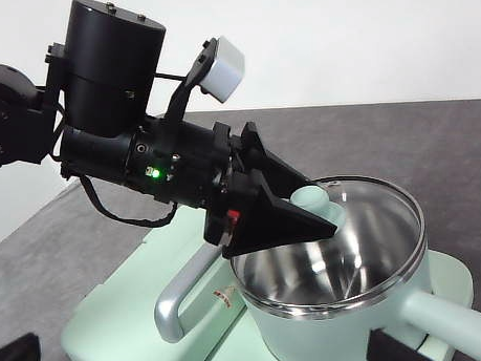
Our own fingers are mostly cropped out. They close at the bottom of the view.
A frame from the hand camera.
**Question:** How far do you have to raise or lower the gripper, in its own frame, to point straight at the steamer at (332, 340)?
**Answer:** Down by 12.9 cm.

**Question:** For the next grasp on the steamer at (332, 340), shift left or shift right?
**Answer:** Right.

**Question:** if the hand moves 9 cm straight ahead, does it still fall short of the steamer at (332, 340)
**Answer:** Yes.

